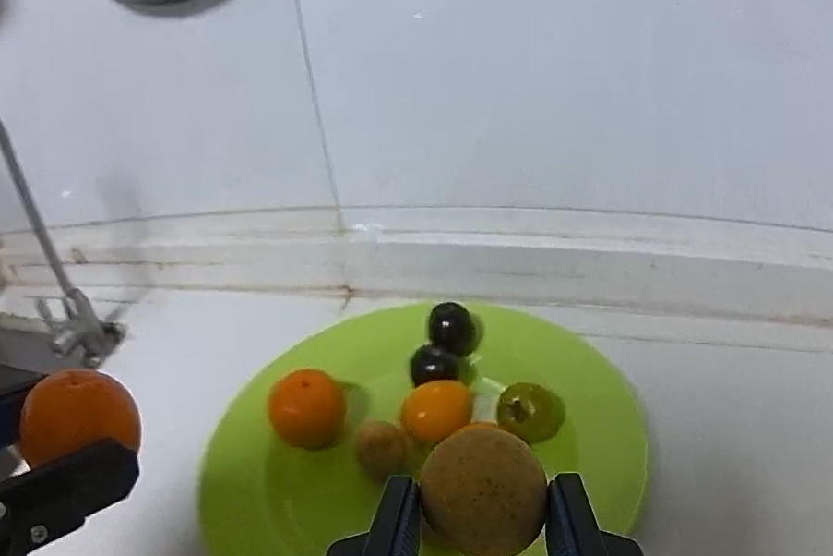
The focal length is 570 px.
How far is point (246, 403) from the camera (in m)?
0.292
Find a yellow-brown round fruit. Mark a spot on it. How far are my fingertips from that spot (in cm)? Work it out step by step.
Where the fingertips would meet: pixel (487, 494), depth ~ 12.9 cm
Yellow-brown round fruit: pixel (481, 484), depth ~ 11.0 cm
Ahead = object depth - fingertip depth = 11.0 - 12.9 = -1.9 cm
Right of the fingertips ~ -0.1 cm
Down from the fingertips ~ -0.8 cm
Straight-line distance = sqrt(ahead**2 + right**2 + down**2) = sqrt((-1.9)**2 + (-0.1)**2 + (-0.8)**2) = 2.1 cm
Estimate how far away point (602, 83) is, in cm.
28.7
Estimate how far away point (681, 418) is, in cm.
28.3
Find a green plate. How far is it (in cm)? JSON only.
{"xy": [271, 504], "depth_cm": 24.9}
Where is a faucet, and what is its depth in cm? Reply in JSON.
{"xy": [82, 330], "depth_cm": 37.3}
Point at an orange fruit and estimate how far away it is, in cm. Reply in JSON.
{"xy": [77, 409], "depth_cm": 12.9}
